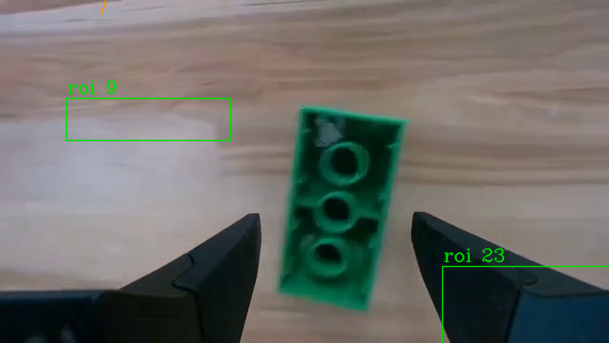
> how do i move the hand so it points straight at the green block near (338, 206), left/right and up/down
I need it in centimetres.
Left by 0.1 centimeters, then up by 0.6 centimeters
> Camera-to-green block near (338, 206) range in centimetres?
10.9 centimeters
